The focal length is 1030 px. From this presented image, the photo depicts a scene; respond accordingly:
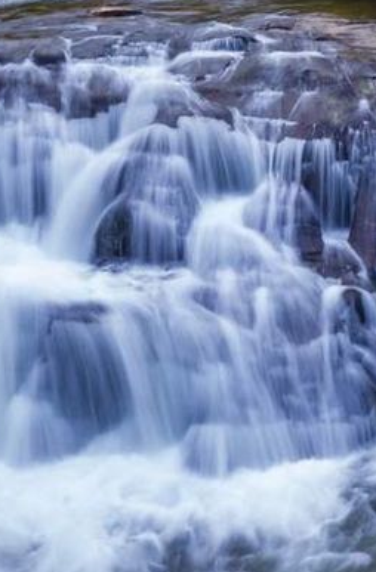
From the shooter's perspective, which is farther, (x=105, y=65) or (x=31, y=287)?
(x=105, y=65)

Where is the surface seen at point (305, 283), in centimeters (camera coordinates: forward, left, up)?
(788, -89, 2)

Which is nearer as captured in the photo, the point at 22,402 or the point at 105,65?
the point at 22,402

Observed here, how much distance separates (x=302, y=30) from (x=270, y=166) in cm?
213

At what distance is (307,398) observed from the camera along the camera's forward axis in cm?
747

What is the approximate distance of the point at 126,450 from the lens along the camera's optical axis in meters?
7.27

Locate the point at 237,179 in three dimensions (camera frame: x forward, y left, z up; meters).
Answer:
(8.57, -0.40, 0.87)

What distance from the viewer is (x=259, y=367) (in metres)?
7.56

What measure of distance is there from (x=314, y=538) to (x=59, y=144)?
169 inches

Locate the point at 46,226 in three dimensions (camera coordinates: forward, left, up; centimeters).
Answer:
(867, 119, 50)

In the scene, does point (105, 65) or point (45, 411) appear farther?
point (105, 65)

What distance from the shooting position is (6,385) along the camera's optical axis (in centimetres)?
744

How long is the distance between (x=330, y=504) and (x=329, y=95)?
3.68m

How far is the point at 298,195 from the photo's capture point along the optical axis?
833 cm

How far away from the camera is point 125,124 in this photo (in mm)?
8926

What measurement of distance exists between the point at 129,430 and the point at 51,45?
407cm

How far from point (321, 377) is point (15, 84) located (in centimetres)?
386

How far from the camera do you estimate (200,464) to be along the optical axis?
7.09 meters

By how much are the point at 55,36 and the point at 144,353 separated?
13.4ft

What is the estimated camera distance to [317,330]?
25.3 ft

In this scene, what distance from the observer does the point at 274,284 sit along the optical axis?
7.86m
